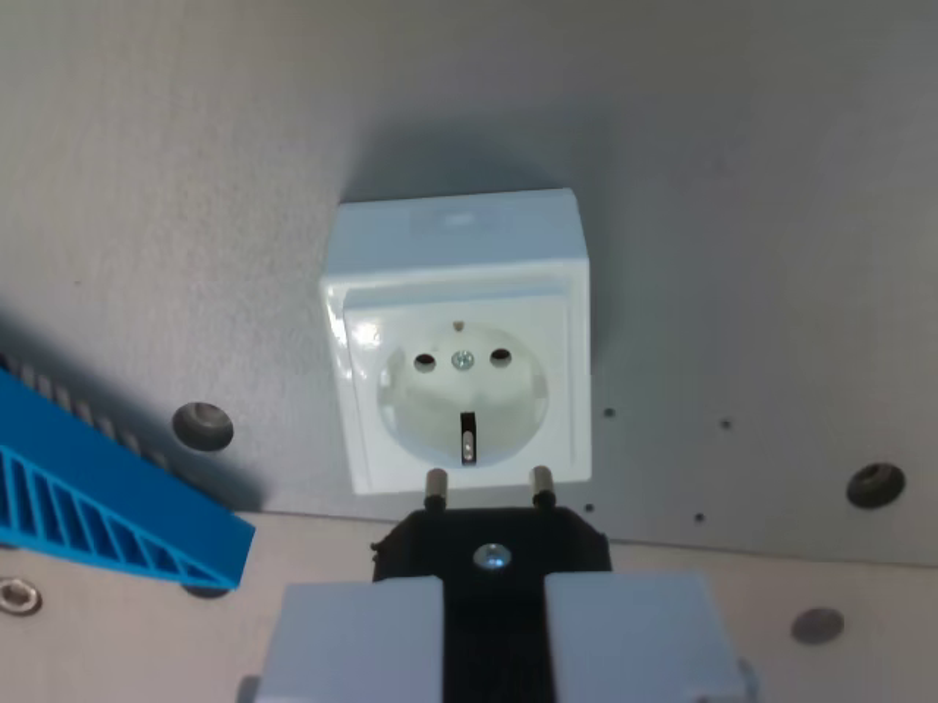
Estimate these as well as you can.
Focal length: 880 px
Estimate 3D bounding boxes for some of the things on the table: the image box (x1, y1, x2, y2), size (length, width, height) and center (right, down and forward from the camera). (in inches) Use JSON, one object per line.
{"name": "white power socket", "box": [321, 189, 591, 494], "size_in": [2.4, 2.3, 2.0], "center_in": [0.0, -0.2, 8.9]}

